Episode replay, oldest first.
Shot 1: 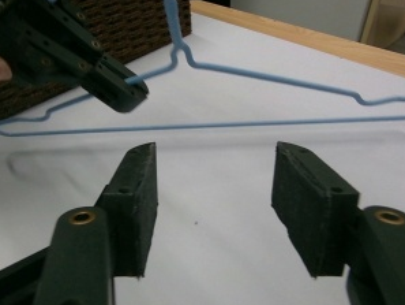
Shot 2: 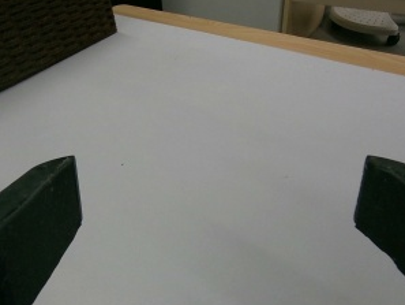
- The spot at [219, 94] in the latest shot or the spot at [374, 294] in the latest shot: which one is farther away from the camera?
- It's the spot at [219, 94] in the latest shot.
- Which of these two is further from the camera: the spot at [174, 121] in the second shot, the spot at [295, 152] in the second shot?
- It's the spot at [174, 121] in the second shot.
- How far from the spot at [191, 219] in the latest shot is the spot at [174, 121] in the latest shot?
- My estimate is 132 mm.
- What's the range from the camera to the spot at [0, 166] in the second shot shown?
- It's about 302 mm away.
